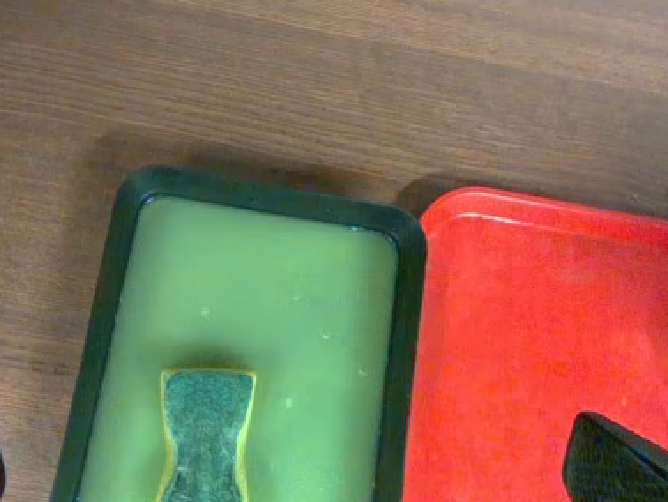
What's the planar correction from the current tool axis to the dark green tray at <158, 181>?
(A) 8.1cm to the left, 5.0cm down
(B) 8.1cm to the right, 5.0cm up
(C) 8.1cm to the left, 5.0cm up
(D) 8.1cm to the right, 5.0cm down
(A)

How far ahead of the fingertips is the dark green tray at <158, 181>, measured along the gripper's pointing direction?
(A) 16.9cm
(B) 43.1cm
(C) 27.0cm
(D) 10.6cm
(C)

